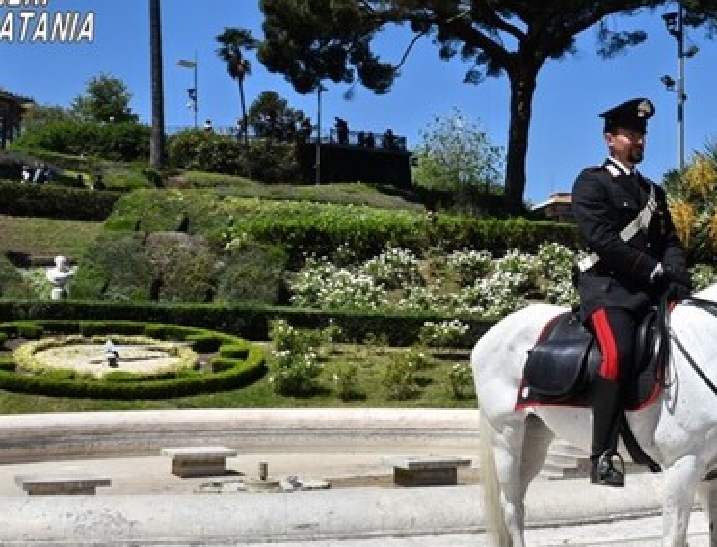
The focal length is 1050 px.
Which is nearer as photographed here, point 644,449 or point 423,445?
point 644,449

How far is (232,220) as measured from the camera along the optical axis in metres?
30.9

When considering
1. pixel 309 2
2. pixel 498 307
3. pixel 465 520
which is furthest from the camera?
pixel 309 2

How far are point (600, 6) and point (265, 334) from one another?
3082 cm

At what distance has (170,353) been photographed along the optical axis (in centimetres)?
1928

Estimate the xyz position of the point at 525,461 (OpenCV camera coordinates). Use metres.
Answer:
(1.14, 1.29, 7.11)

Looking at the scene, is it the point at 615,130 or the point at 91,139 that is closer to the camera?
the point at 615,130

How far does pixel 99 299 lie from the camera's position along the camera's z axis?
23598mm

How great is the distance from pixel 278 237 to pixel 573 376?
76.2ft

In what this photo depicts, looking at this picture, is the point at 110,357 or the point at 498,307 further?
the point at 498,307

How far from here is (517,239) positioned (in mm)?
32188

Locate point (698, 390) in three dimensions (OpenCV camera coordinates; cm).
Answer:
(189, 65, 570)

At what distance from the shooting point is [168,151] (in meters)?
62.3

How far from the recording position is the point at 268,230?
2908 centimetres

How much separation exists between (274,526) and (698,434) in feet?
13.1

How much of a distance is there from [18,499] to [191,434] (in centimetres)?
599

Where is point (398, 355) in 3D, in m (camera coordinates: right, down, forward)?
(0.70, 1.44, 18.44)

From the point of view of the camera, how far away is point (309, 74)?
52.1 m

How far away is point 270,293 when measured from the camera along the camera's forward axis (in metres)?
24.4

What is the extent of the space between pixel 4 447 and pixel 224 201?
67.4 feet

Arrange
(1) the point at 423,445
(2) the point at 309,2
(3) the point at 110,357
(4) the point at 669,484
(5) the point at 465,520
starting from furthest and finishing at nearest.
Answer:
(2) the point at 309,2
(3) the point at 110,357
(1) the point at 423,445
(5) the point at 465,520
(4) the point at 669,484

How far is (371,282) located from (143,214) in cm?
933

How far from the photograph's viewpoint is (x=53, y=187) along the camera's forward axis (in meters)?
39.2
